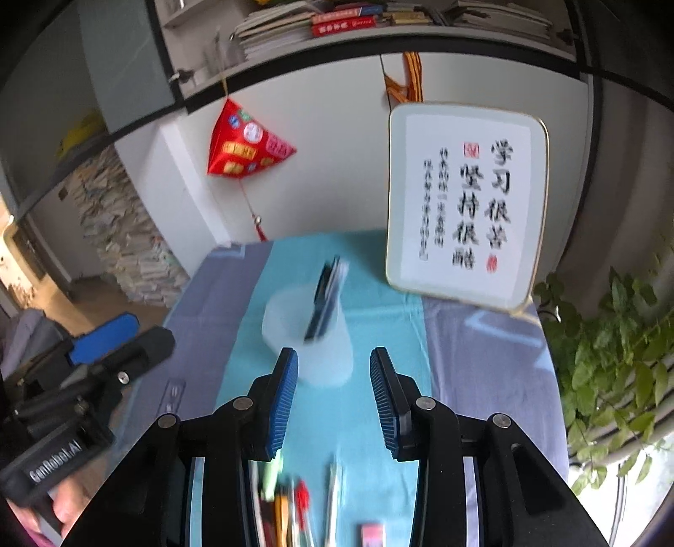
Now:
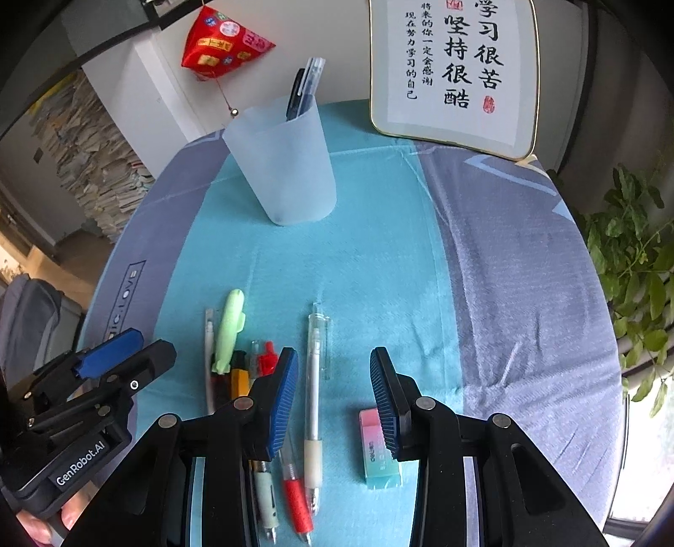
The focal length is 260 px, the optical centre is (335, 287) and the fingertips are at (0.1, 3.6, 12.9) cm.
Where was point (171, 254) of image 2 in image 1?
[209, 386]
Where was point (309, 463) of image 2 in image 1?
out of view
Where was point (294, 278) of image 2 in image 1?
[317, 433]
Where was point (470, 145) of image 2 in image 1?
[471, 300]
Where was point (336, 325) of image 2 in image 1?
[349, 475]
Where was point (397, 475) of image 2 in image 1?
out of view
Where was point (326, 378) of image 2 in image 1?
[341, 505]
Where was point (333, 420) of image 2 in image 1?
[344, 530]
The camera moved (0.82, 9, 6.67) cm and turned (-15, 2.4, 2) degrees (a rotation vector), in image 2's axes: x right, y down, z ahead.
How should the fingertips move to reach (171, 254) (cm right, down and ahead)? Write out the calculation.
Same point in image 1: (209, 386)
Lens distortion: too large to triangulate
Depth ≈ 23.8 cm
Right of the camera ≈ -17.6 cm
Down from the camera ≈ -3.5 cm
From the fingertips = (right, down, depth) - fingertips = (-17.6, -3.5, 23.8) - (0.1, 3.6, 12.9) = (-17.7, -7.1, 10.9) cm
Would the fingertips close on that exact spot? no
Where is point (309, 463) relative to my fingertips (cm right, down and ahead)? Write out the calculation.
Same point in image 1: out of view, so can't triangulate
Depth ≈ 12.1 cm
Right of the camera ≈ -1.4 cm
Down from the camera ≈ 9.8 cm
From the fingertips = (right, down, depth) - fingertips = (-1.4, 9.8, 12.1) - (0.1, 3.6, 12.9) = (-1.5, 6.2, -0.8) cm
Would the fingertips close on that exact spot? no
